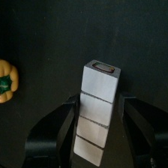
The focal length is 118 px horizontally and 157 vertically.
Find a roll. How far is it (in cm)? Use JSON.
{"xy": [97, 121], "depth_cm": 12.8}
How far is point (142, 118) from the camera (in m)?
0.09
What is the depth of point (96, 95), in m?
0.12
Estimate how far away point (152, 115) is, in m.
0.08
